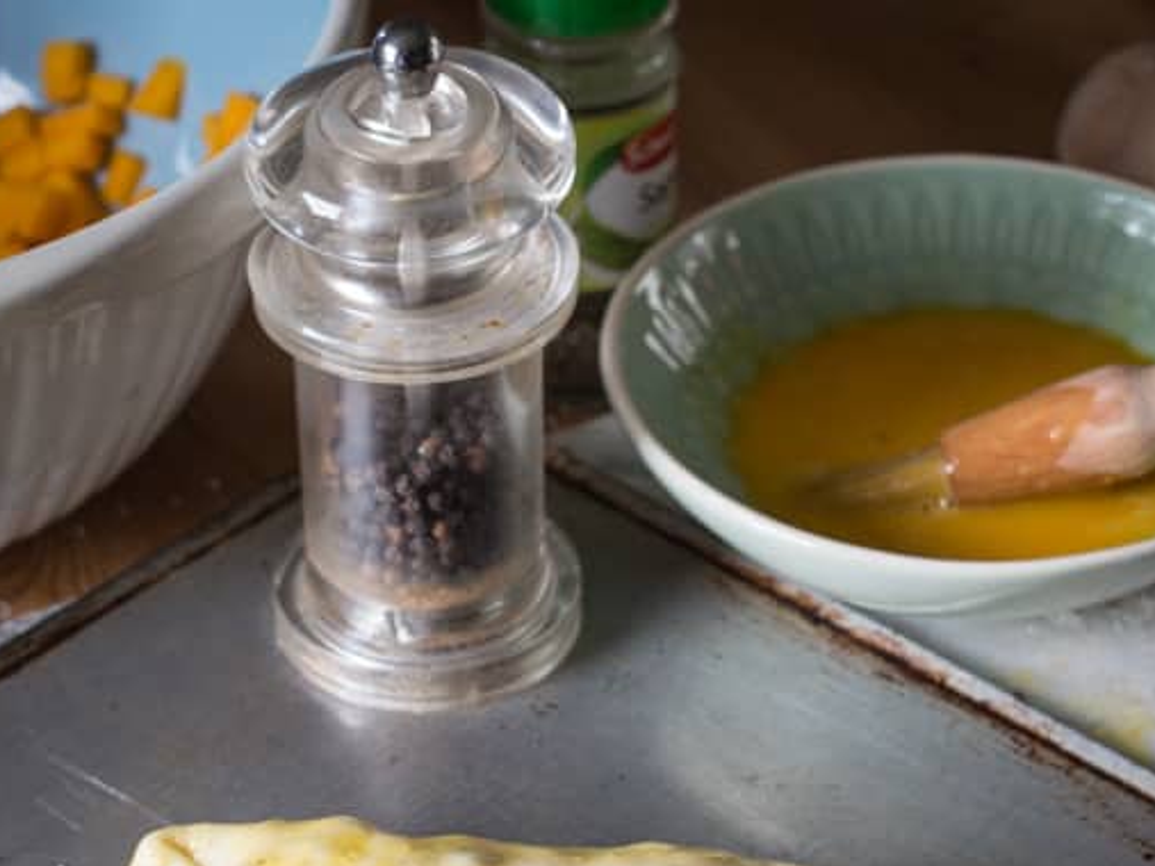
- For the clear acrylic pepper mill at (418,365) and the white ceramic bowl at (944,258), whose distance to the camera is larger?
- the white ceramic bowl
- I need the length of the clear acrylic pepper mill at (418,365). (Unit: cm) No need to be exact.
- 13 cm
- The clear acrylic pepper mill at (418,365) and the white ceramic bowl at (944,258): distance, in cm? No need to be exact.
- 16 cm
